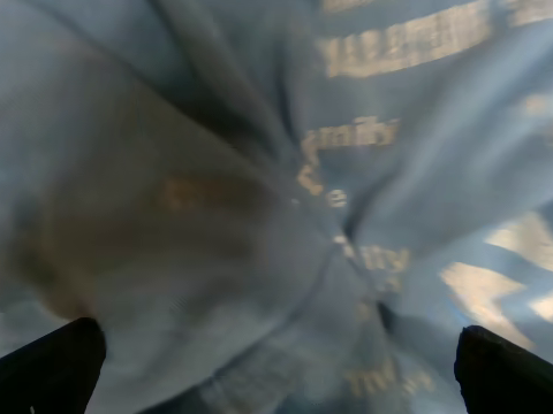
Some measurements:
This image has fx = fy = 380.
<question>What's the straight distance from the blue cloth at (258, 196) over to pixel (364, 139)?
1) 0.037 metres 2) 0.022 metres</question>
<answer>1</answer>
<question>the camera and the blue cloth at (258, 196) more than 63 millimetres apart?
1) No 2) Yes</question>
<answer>2</answer>
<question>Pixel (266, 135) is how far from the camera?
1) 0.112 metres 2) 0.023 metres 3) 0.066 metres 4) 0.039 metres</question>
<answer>1</answer>
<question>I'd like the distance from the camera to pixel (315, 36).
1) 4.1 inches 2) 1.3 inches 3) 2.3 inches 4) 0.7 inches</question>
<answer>1</answer>
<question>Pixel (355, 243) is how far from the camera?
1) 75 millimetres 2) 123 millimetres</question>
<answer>2</answer>
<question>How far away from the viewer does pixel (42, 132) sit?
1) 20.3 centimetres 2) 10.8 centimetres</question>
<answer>2</answer>
